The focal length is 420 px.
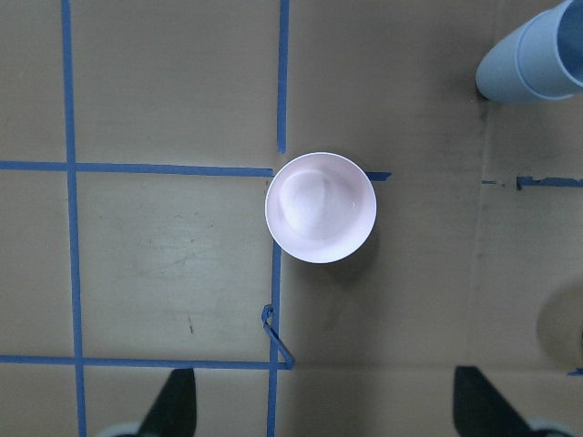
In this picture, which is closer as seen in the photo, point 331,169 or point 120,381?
point 331,169

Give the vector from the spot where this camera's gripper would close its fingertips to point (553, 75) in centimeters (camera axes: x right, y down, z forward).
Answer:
(20.0, -17.6, 18.4)

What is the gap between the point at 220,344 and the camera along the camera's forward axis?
0.519 m

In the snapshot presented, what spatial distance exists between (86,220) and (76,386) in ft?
0.695

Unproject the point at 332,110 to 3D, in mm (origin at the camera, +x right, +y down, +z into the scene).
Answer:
(42, -122, 479)

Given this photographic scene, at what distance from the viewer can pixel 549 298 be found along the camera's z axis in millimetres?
517

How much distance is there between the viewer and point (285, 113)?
1.570 feet

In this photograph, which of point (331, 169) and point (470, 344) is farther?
point (470, 344)

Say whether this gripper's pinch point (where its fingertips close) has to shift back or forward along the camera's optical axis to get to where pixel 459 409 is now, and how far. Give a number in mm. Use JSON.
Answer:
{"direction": "back", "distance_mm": 20}

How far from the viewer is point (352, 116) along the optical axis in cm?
48.0

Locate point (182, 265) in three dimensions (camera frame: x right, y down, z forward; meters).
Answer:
(-0.135, 0.057, 0.503)

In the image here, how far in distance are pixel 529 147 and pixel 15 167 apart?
59.4 centimetres

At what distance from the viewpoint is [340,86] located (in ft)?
1.560

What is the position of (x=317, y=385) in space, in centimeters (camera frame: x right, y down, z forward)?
(2.8, 21.1, 52.9)

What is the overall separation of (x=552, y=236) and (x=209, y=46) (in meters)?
0.458

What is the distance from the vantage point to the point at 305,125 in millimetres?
481

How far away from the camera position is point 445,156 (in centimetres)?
48.9

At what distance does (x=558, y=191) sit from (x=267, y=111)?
0.356 metres

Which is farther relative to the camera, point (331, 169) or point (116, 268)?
point (116, 268)

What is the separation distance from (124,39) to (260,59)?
151 mm

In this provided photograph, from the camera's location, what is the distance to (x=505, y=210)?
0.500 metres

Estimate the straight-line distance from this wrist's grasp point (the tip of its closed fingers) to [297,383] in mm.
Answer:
397

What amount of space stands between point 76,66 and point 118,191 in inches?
5.71

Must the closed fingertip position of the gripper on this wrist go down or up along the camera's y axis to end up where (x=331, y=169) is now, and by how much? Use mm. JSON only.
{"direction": "up", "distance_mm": 112}

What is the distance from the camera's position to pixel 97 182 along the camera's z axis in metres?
0.487
